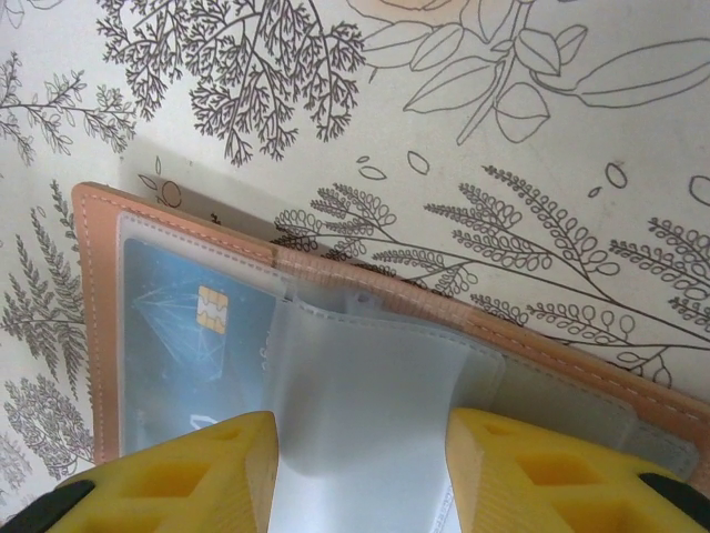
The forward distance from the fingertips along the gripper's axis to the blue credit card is 0.022 m.
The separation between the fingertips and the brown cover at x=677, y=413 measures 0.059 m.
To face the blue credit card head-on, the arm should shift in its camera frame up.
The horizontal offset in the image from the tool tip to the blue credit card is 0.042 m left.
